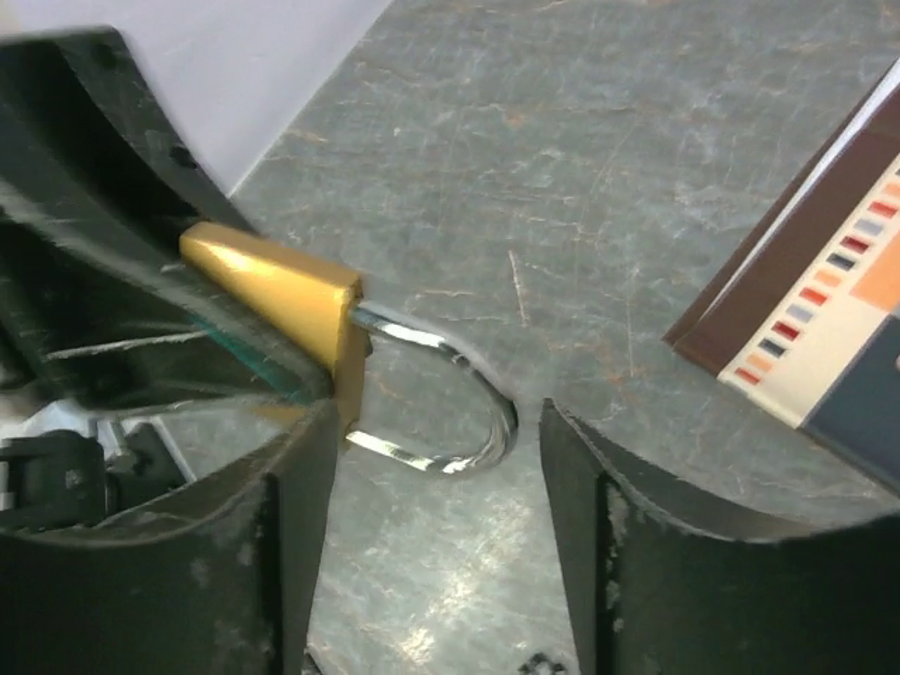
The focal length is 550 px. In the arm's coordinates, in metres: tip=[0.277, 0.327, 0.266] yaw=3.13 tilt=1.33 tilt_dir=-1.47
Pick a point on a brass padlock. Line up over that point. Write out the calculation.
Brass padlock: at (273, 277)
Where the gripper would land: (604, 518)
Offset right in the image ≈ -0.030 m
Offset up in the image ≈ 0.032 m
Image right, in the arm's axes = (cos(yaw), sin(yaw)) = (cos(3.13), sin(3.13)) = (-1.000, 0.012)
Image up, in the arm's axes = (-sin(yaw), cos(yaw)) = (-0.012, -1.000)
Move = offset right · image right + offset up · image up = -0.030 · (-1.000, 0.012) + 0.032 · (-0.012, -1.000) = (0.030, -0.032) m
Target = tip + move = (0.277, 0.327) + (0.030, -0.032) = (0.307, 0.295) m
Length of the move = √(0.030² + (-0.032)²) = 0.044 m
Already lined up (within 0.02 m)? 0.044 ≥ 0.02, so no
